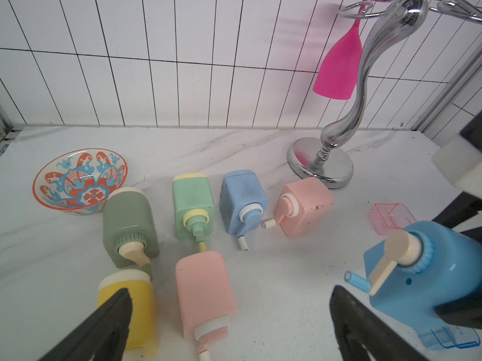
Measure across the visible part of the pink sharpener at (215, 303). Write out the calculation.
Real size ~ 5.1 cm
Edge pixels: (180, 309), (235, 301)
Size in the image = sqrt((235 - 180)**2 + (309 - 301)**2) = 56 px
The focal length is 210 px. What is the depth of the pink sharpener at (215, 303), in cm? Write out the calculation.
Distance from the camera = focal length * real size / size in the image = 210 * 5.1 / 56 = 19.1 cm
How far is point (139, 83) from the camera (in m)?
0.45
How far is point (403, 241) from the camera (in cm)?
16.9
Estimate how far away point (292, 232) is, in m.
0.32
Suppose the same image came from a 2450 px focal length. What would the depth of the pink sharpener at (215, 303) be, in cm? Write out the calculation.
Distance from the camera = focal length * real size / size in the image = 2450 * 5.1 / 56 = 223.1 cm
